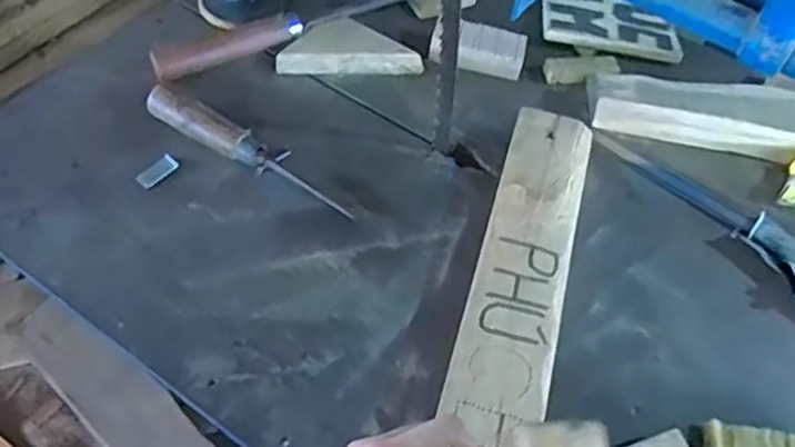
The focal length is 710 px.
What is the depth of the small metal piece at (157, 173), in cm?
62.6
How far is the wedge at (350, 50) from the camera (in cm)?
72.3
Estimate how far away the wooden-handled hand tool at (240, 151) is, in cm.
63.5
